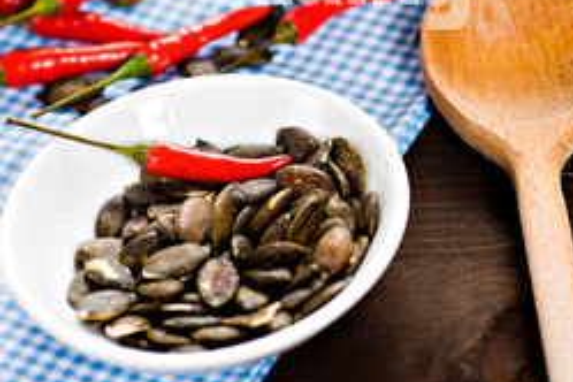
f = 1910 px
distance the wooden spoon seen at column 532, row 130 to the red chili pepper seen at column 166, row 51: 5 inches
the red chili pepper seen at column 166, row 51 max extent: 3 inches
